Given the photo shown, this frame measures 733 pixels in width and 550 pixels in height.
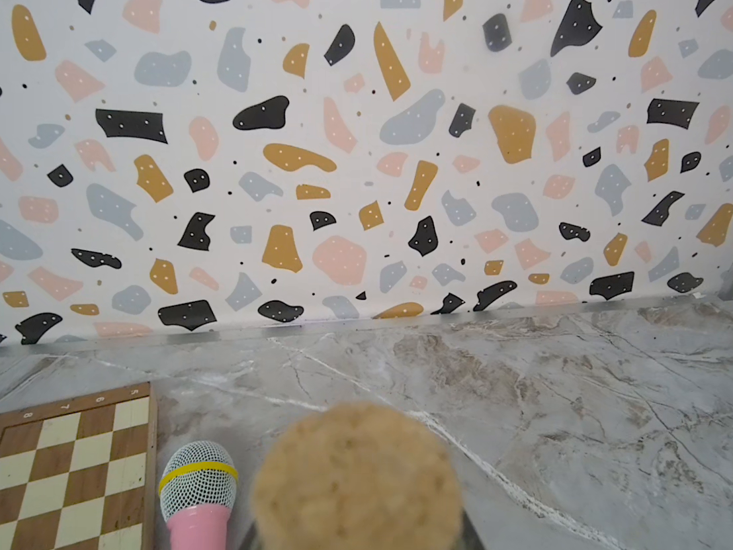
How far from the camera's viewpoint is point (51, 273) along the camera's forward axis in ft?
1.405

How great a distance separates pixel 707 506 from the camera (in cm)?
33.8

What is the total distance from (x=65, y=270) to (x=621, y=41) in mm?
550

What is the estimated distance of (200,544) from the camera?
0.270 metres

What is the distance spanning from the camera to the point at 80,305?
451 mm

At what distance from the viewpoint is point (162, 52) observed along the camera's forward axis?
34.3 centimetres

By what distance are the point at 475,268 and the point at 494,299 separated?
0.053m

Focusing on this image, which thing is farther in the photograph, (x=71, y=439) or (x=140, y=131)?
(x=140, y=131)

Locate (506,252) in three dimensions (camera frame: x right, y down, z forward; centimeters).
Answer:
(15.5, -2.3, 49.4)

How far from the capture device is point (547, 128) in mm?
423

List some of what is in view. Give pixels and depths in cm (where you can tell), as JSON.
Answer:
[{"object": "pink microphone", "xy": [196, 521], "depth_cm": 27.7}, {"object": "wooden chessboard", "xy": [47, 527], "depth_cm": 28.1}, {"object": "cork", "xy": [351, 506]}]

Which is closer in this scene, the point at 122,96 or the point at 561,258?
the point at 122,96

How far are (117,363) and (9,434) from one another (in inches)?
4.18

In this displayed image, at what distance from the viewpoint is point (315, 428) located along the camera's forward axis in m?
0.077

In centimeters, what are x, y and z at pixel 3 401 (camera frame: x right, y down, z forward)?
(-32.0, 10.4, 39.0)

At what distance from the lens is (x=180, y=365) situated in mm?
429

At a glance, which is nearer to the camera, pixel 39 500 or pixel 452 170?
pixel 39 500

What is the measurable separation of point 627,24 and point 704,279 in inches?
13.23
